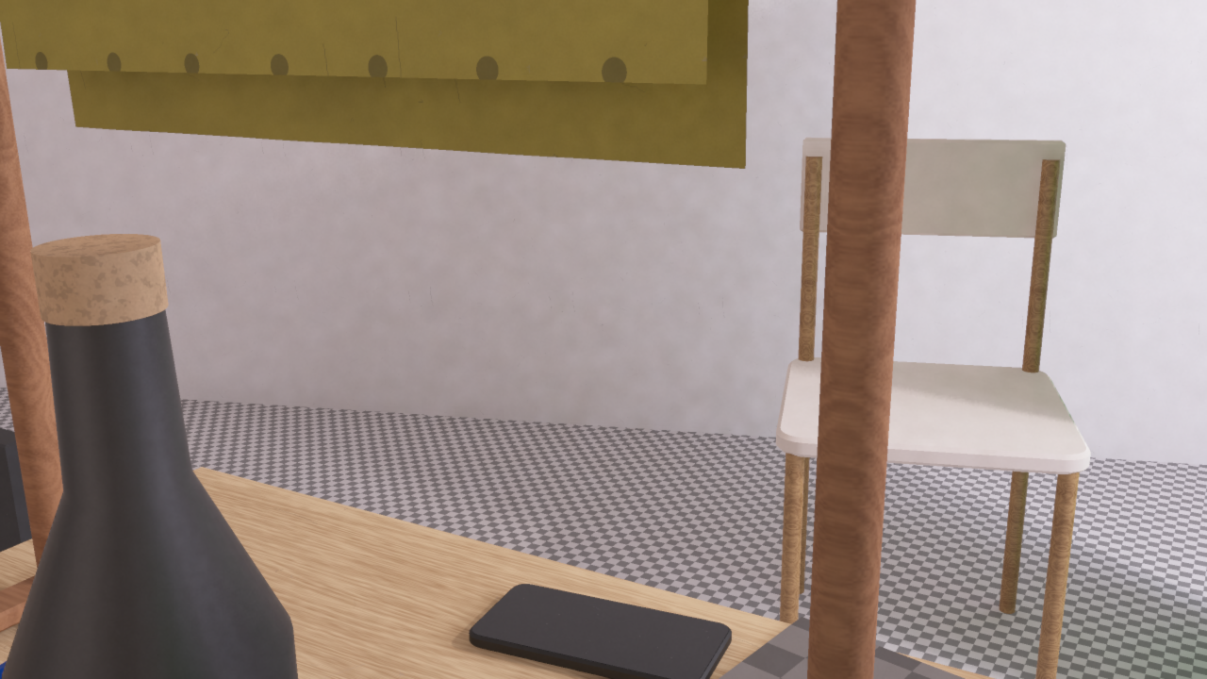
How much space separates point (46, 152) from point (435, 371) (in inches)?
49.24

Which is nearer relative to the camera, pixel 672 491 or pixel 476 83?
pixel 476 83

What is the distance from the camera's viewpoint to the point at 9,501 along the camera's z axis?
188.0cm

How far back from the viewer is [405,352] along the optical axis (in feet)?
10.053

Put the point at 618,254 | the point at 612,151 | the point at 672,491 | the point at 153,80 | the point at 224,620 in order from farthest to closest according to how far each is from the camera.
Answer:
the point at 618,254 > the point at 672,491 > the point at 153,80 > the point at 612,151 > the point at 224,620

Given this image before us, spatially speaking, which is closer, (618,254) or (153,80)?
(153,80)

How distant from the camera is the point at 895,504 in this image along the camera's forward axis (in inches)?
98.64

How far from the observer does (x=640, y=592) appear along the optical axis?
71.9cm

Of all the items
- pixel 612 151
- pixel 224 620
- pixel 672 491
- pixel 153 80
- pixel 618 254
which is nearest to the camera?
pixel 224 620

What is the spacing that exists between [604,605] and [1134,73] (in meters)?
2.293

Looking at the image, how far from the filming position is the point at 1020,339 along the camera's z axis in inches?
106.76

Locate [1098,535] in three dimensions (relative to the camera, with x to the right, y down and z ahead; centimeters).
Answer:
(103.3, 40.9, 234.5)

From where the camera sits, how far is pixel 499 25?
0.427 meters

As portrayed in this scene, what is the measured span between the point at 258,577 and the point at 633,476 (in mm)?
2375

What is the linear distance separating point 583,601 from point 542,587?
31 millimetres

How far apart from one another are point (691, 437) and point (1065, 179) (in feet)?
3.582

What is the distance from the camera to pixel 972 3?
8.303ft

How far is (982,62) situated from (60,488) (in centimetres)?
233.0

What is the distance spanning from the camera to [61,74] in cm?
305.2

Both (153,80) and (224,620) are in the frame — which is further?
(153,80)

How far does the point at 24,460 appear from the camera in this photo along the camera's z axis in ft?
2.253

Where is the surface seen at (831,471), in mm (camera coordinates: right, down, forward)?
(82, 48, 407)

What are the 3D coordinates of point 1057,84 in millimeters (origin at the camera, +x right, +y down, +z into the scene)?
(1027, -577, 2540)
